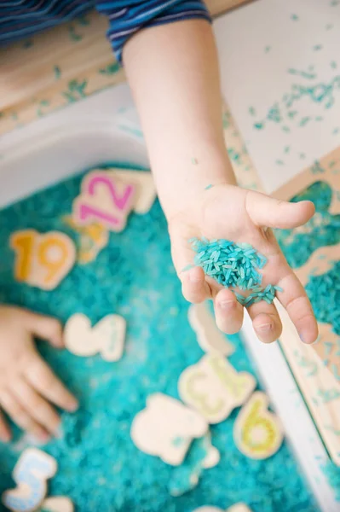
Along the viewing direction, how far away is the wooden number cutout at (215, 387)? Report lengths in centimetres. 56.0 centimetres.
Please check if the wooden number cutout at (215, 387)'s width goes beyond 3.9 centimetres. Yes.
